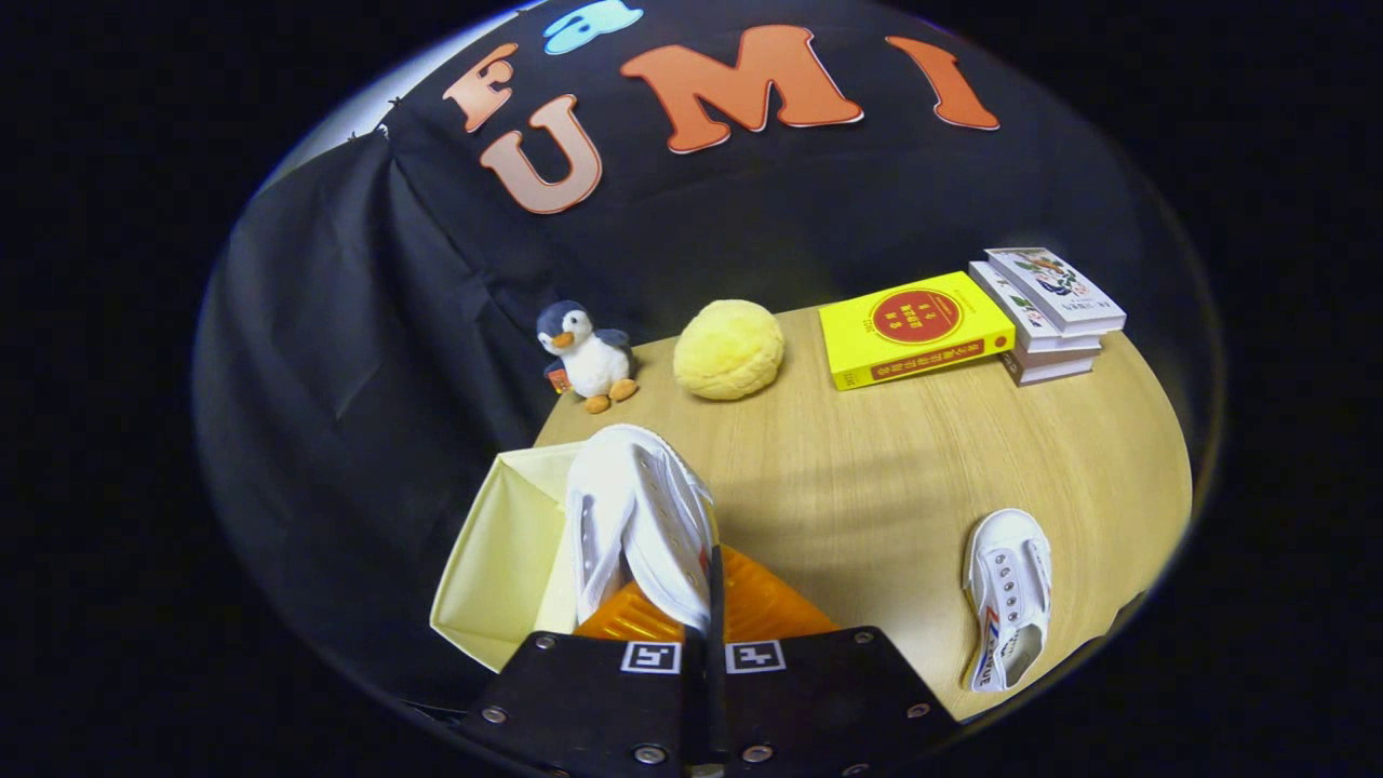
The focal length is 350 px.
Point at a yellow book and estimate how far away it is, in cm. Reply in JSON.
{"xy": [924, 325], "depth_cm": 40.0}
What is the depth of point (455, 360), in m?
0.809
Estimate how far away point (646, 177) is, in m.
0.534
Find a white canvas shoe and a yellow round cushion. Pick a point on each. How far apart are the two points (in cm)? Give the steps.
White canvas shoe: pixel (641, 517), depth ≈ 12.1 cm
Yellow round cushion: pixel (727, 352), depth ≈ 45.5 cm
Difference across the image ≈ 13.3 cm
Depth difference = 45.5 - 12.1 = 33.4 cm
Total distance = √(difference across the image² + depth difference²) = √(13.3² + 33.4²) = 36.0 cm
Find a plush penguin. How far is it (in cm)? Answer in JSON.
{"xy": [592, 352], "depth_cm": 58.6}
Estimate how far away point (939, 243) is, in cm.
48.0
